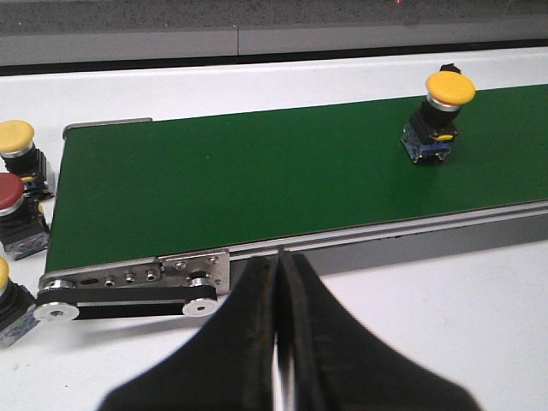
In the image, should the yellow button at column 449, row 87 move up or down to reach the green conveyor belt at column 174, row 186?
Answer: down
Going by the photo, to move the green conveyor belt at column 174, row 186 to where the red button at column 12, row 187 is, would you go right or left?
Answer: left
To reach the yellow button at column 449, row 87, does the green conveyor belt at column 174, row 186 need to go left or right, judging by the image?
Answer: right
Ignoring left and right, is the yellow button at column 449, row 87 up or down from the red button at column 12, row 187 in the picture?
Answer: up
